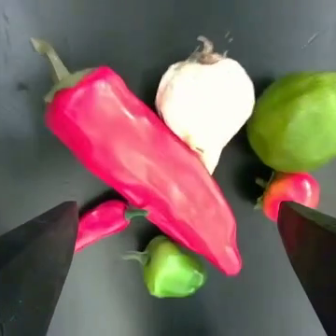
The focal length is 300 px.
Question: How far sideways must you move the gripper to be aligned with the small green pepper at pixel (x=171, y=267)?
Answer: That's 0.4 cm left.

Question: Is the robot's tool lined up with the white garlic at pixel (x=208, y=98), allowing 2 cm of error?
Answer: no

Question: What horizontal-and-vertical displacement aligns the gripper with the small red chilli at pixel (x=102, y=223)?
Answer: The move is 3.8 cm left and 2.4 cm down.

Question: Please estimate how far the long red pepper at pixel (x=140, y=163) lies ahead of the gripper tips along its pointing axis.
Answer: 2.7 cm from the fingertips.

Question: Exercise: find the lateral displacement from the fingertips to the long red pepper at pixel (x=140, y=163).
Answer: Probably 1.8 cm left.

